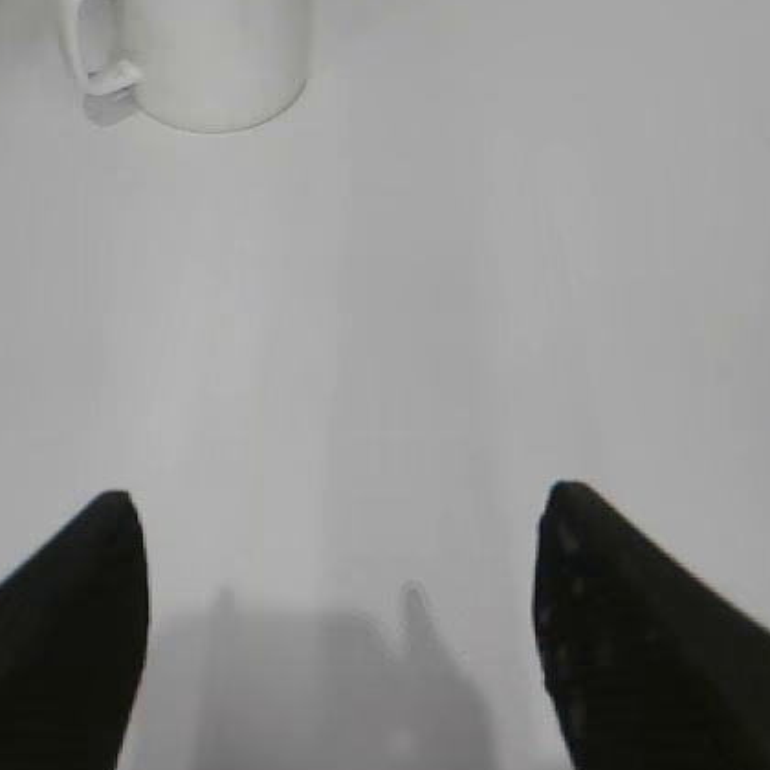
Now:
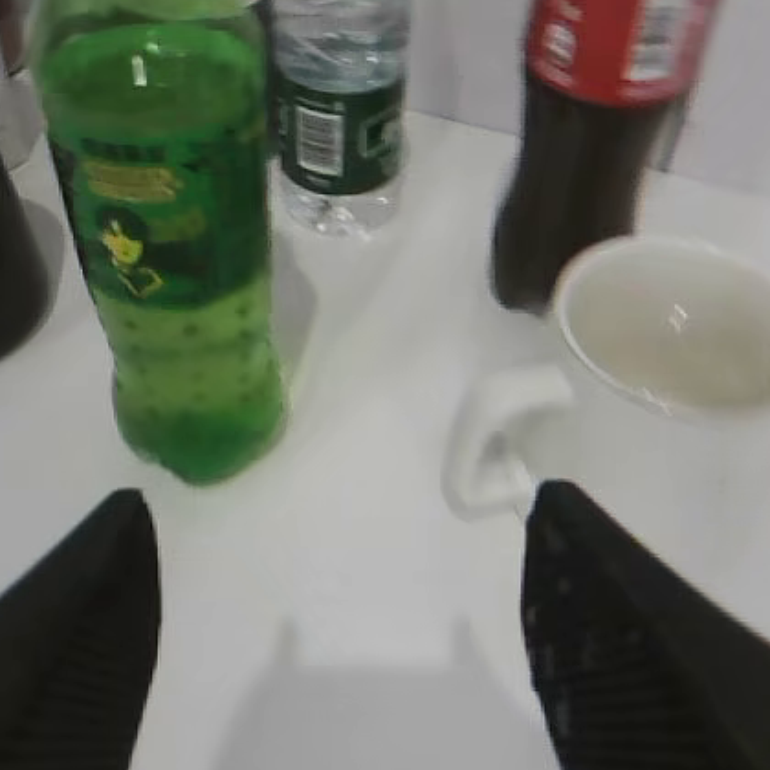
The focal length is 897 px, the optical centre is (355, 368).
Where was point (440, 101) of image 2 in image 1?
out of view
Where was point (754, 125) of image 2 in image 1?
out of view
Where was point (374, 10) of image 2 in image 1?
out of view
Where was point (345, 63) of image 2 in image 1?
out of view
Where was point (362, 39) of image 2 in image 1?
out of view
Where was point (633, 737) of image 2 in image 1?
on the gripper
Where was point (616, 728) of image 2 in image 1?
on the gripper
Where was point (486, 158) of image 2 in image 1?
out of view
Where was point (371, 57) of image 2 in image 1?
out of view
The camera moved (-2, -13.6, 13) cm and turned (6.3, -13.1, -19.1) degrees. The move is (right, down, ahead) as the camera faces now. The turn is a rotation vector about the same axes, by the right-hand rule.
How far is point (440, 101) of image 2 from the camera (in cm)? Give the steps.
In image 1: out of view, so can't triangulate
Depth by eye ≈ 50.2 cm
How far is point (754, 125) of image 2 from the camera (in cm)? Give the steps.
In image 1: out of view, so can't triangulate
Depth by eye ≈ 43.8 cm
